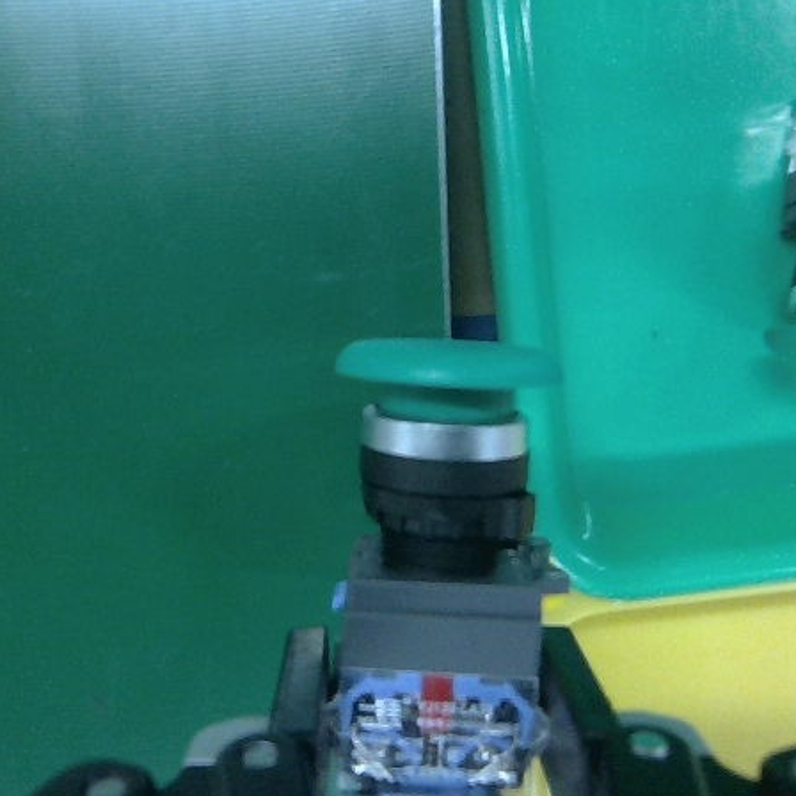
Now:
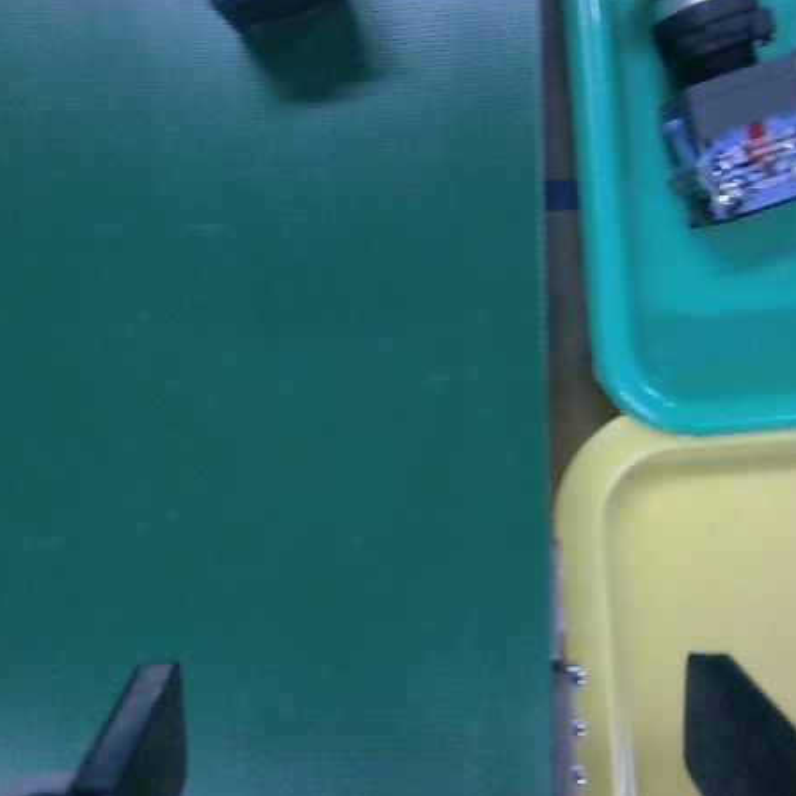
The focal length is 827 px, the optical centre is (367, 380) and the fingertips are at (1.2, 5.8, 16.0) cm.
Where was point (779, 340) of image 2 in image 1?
[708, 483]
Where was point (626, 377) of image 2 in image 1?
[557, 542]
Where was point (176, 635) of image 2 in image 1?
out of view
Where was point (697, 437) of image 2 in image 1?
[627, 602]
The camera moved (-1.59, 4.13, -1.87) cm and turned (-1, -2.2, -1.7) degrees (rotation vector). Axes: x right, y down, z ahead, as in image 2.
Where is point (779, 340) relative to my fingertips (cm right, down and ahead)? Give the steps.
In image 1: (708, 483)
Lens distortion: small
With the camera's turn undone = (708, 483) rotated by (1, 2.2, 1.7) degrees = (742, 481)
Parallax in y = 481 - 340 = 141 px
Pixels from centre = 481 - 380 = 101 px
Depth = (focal length * move down - pixels from centre * move ahead) / parallax = (827 * 4.13 - 101 * (-1.87)) / 141 = (3415.51 - (-188.87)) / 141 = 3604.38 / 141 = 25.6 cm
Right of the camera = (x - centre x) * depth / focal length = (779 - 367) * 25.6 / 827 = 12.8 cm
Down from the camera = (y - centre y) * depth / focal length = (340 - 380) * 25.6 / 827 = -1.2 cm
From the fingertips = (right, down, depth) - fingertips = (12.8, -1.2, 25.6) - (1.2, 5.8, 16.0) = (11.6, -7.0, 9.6) cm
If I closed now, would that point be between the fingertips? no
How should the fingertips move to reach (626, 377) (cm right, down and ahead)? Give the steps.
In image 1: (557, 542)
Lens distortion: small
With the camera's turn undone = (557, 542) rotated by (1, 2.2, 1.7) degrees = (585, 535)
Parallax in y = 535 - 377 = 158 px
Pixels from centre = 535 - 380 = 155 px
Depth = (focal length * move down - pixels from centre * move ahead) / parallax = (827 * 4.13 - 155 * (-1.87)) / 158 = (3415.51 - (-289.85)) / 158 = 3705.36 / 158 = 23.5 cm
Right of the camera = (x - centre x) * depth / focal length = (626 - 367) * 23.5 / 827 = 7.4 cm
Down from the camera = (y - centre y) * depth / focal length = (377 - 380) * 23.5 / 827 = -0.1 cm
From the fingertips = (right, down, depth) - fingertips = (7.4, -0.1, 23.5) - (1.2, 5.8, 16.0) = (6.2, -5.9, 7.5) cm
If I closed now, would that point be between the fingertips? no
